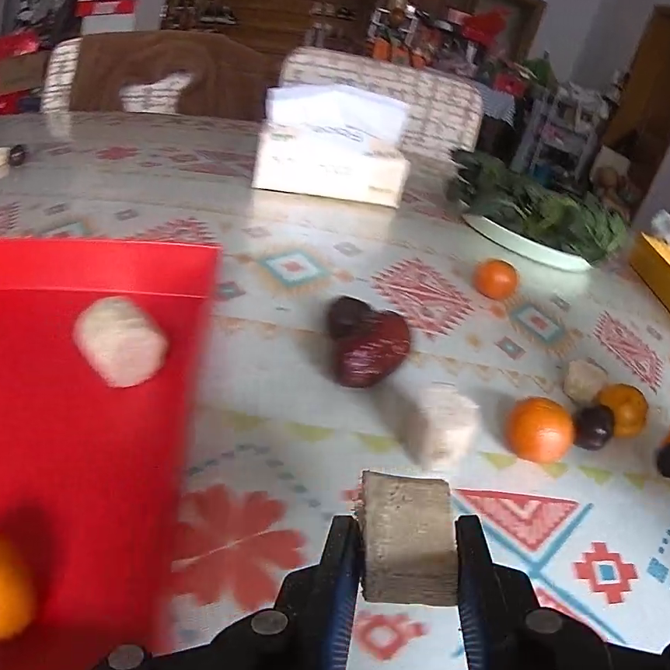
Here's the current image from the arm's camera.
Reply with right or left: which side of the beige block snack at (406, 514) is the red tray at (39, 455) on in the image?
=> left
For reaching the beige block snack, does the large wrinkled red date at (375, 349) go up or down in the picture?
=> down
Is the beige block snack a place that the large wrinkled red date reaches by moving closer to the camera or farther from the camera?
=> closer
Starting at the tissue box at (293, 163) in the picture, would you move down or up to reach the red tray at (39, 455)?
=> down
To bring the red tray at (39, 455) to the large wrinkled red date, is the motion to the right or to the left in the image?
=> right
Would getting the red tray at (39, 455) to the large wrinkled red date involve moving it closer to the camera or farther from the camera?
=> farther
